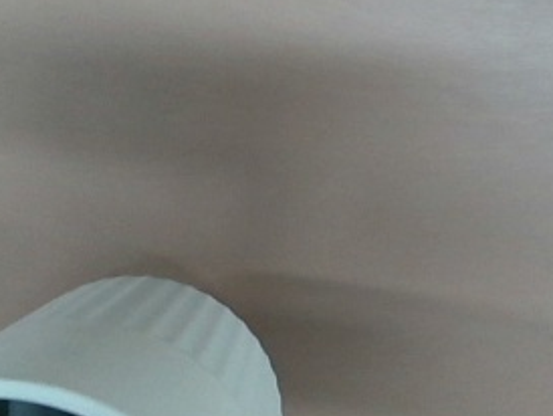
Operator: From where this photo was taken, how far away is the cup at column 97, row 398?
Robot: Maybe 11.8 centimetres.
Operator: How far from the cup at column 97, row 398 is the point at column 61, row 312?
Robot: Roughly 5.4 centimetres.
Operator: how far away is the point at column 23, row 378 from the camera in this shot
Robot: I'd say 11.9 centimetres.
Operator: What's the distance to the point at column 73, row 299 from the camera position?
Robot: The point at column 73, row 299 sits about 18.8 centimetres away.
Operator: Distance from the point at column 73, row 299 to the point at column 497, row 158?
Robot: Around 12.0 centimetres, point to point.
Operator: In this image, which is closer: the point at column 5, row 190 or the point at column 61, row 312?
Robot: The point at column 61, row 312 is closer to the camera.
